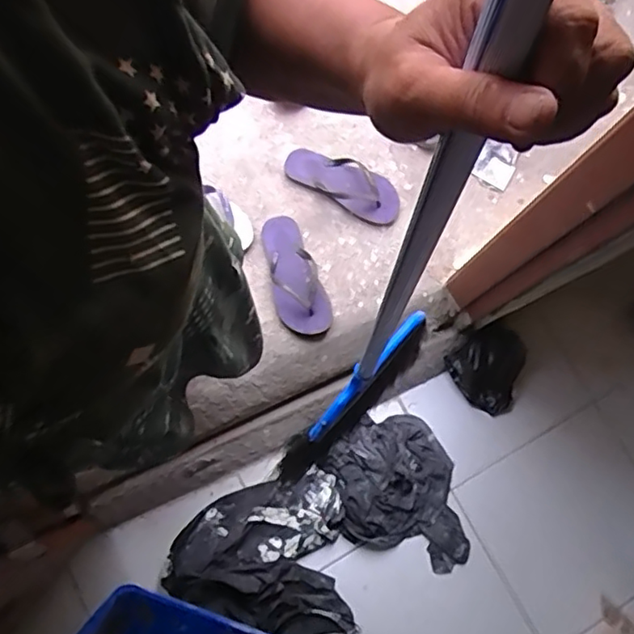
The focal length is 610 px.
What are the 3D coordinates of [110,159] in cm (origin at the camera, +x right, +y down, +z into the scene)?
(-8.8, -6.7, 25.9)

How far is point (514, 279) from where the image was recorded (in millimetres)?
959

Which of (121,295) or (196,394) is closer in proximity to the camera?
(121,295)

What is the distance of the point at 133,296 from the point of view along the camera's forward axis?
0.988ft

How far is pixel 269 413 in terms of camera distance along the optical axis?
4.188 ft

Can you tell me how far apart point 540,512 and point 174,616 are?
0.850 meters

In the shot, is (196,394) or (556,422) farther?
(556,422)

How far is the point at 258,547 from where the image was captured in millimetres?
1243

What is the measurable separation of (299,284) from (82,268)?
943 millimetres

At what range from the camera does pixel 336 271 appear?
4.162 feet

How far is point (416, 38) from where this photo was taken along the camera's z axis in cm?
23.3

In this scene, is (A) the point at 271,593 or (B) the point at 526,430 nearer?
(A) the point at 271,593

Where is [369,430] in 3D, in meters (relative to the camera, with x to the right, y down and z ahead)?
(0.113, 0.245, 1.318)

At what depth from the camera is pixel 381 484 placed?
49.76 inches

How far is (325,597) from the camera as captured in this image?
1216 mm

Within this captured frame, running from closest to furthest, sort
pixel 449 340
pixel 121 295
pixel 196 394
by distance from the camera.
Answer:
1. pixel 121 295
2. pixel 196 394
3. pixel 449 340

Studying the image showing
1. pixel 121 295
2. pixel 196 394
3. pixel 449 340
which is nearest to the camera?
pixel 121 295

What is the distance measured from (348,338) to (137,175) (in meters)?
0.984

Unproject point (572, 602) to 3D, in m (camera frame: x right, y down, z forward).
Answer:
(0.514, 0.574, 1.227)

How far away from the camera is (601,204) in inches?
27.99

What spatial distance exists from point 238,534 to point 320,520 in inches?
6.76

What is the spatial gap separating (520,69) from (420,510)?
3.814ft

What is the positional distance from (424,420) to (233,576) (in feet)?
1.673
